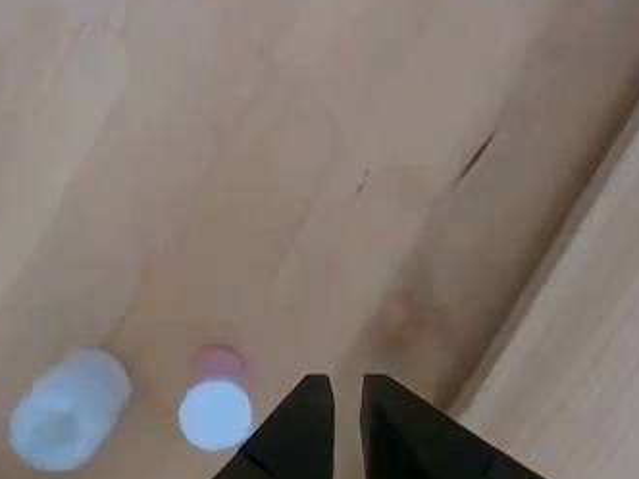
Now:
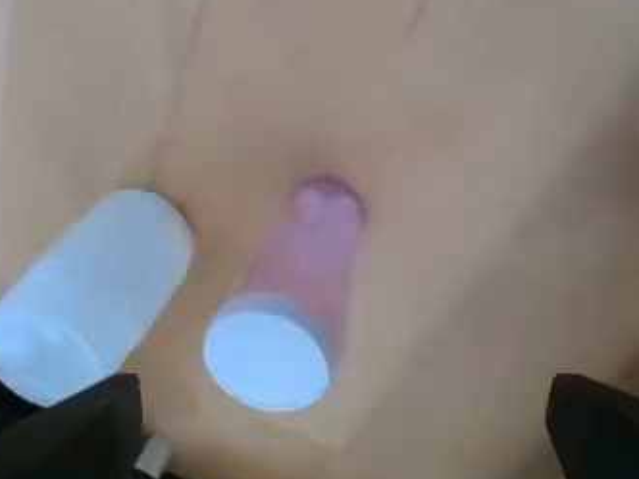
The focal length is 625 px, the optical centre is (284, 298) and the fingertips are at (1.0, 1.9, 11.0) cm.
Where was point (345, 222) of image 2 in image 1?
[235, 366]
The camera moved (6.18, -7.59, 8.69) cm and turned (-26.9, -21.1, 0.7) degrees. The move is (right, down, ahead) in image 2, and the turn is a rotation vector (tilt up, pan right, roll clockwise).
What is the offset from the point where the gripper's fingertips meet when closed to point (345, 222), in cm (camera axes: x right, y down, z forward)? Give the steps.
In image 1: (235, 366)
Lens distortion: small
Corrected for the turn = (235, 366) rotated by (26.9, 21.1, -0.7) degrees = (479, 54)
Shift in y = 54 - 222 = -168 px
Pixels from centre = 54 - 298 = -244 px
Depth = (focal length · move down - pixels from centre · move ahead) / shift = (625 · (-7.59) - (-244) · 8.69) / (-168) = (-4743.75 - (-2120.36)) / (-168) = -2623.39 / (-168) = 15.6 cm
Right of the camera = (x - centre x) · depth / focal length = (345 - 284) · 15.6 / 625 = 1.5 cm
Down from the camera = (y - centre y) · depth / focal length = (222 - 298) · 15.6 / 625 = -1.9 cm
From the fingertips = (right, down, depth) - fingertips = (1.5, -1.9, 15.6) - (1.0, 1.9, 11.0) = (0.5, -3.8, 4.6) cm
If I closed now, would that point be between the fingertips? no
